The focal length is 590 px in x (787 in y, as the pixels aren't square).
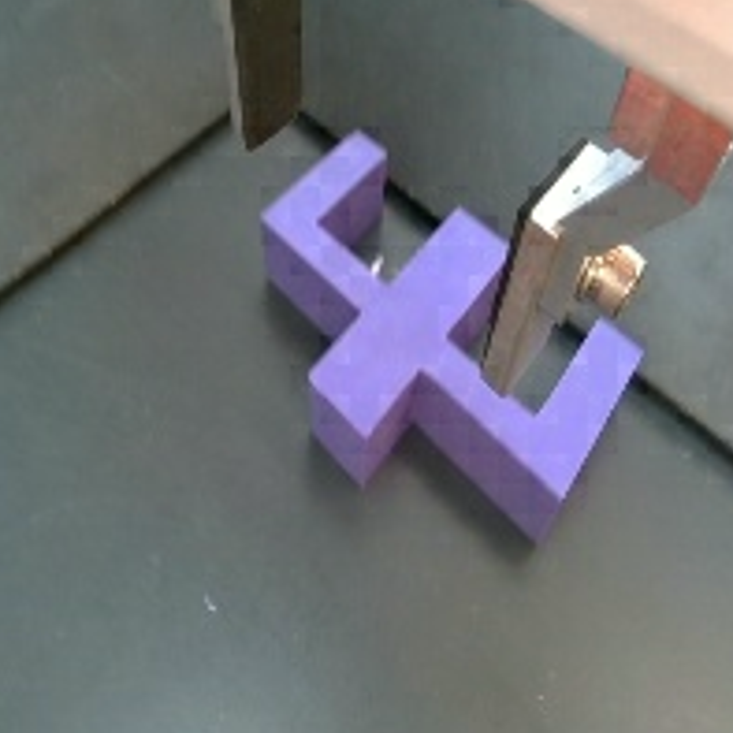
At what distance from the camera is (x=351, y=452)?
0.23m

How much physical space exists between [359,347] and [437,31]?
146 millimetres

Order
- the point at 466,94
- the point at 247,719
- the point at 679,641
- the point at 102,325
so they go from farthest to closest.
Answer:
the point at 466,94
the point at 102,325
the point at 679,641
the point at 247,719

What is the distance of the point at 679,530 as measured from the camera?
0.24 meters

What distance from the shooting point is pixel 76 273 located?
279 mm

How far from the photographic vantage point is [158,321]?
0.27 meters

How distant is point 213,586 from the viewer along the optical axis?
216 mm

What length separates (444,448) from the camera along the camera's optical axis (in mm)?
245

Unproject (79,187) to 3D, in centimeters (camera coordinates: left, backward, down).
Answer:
(14.3, -28.1, -6.7)

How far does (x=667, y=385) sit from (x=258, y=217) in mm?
203

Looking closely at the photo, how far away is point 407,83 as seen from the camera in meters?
0.30

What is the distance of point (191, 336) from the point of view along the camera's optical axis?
0.27 m

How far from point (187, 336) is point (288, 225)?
61 mm

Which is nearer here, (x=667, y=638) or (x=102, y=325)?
(x=667, y=638)

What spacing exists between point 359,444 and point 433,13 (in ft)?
0.59

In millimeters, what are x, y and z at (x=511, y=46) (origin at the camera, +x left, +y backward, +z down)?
(-70, -282, -117)

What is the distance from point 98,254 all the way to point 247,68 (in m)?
0.17

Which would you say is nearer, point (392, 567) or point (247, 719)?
point (247, 719)

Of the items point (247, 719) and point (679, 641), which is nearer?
point (247, 719)

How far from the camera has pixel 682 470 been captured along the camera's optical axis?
0.826ft

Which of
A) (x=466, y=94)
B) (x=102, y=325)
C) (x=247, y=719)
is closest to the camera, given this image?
(x=247, y=719)

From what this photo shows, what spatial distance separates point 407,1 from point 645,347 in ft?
0.58

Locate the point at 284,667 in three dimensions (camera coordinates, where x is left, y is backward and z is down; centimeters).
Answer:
(2.9, -20.5, 7.9)
